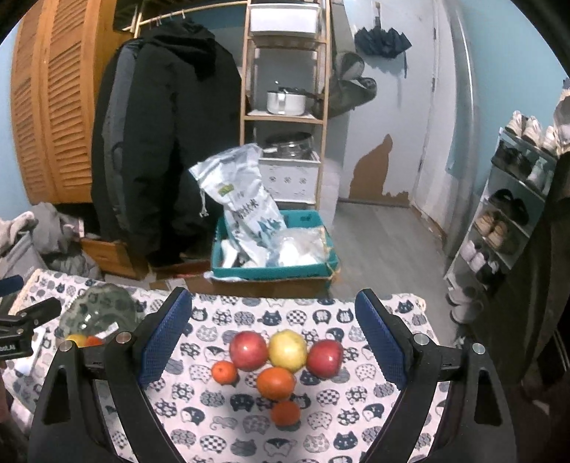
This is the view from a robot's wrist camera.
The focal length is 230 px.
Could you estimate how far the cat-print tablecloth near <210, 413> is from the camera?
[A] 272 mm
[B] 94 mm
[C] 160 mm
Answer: [A] 272 mm
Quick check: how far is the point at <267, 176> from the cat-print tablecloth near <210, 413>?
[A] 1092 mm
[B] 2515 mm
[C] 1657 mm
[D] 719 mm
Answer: [D] 719 mm
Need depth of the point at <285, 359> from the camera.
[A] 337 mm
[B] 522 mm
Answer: [A] 337 mm
